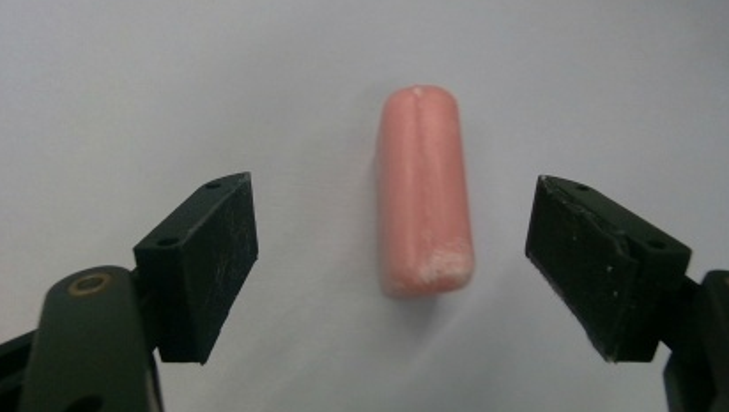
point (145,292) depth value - 7 cm.
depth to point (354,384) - 16 cm.
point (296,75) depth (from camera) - 20 cm.
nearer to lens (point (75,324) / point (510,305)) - Point (75,324).
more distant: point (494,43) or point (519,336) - Point (494,43).
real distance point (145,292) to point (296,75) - 16 cm.
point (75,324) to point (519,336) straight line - 17 cm.
